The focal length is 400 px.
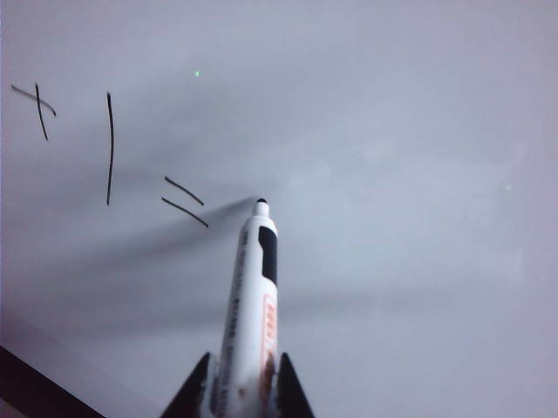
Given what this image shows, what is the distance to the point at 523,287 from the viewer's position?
159mm

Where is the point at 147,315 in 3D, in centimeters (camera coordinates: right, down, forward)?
(-9.6, 7.6, 27.9)

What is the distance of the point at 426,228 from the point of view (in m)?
0.164

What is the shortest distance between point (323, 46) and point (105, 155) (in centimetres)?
14.0

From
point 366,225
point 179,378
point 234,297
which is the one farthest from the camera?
point 179,378

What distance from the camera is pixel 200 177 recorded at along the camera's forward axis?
0.664 feet

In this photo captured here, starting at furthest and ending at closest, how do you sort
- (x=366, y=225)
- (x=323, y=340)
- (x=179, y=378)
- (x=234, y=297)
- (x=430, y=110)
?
(x=179, y=378), (x=323, y=340), (x=366, y=225), (x=430, y=110), (x=234, y=297)

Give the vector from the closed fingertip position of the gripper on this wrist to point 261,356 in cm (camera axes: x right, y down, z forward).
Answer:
(0.3, 0.1, 0.6)

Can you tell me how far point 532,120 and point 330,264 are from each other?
102 millimetres

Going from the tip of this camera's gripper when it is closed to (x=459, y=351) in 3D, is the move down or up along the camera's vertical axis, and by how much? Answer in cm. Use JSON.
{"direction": "down", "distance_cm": 3.0}

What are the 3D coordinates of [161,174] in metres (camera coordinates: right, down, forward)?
(-0.065, -0.018, 0.212)

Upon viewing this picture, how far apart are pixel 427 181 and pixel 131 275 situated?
0.200 m

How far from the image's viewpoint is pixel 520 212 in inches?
5.78

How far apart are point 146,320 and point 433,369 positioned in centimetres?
19.2

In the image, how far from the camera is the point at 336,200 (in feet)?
0.577

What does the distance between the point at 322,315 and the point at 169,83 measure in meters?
0.139

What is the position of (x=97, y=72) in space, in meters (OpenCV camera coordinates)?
(-0.093, -0.067, 0.199)

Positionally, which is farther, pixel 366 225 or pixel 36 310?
pixel 36 310

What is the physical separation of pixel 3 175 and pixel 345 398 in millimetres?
267

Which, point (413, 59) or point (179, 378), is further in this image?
point (179, 378)

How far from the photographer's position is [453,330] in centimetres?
18.1

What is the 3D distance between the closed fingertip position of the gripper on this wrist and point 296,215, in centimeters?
10.0

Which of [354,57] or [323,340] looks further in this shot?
[323,340]

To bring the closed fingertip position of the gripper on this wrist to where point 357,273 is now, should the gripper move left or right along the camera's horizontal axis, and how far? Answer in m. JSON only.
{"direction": "right", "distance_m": 0.044}

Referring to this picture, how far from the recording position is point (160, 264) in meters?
0.247

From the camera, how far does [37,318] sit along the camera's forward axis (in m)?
0.352

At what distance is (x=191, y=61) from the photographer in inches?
6.87
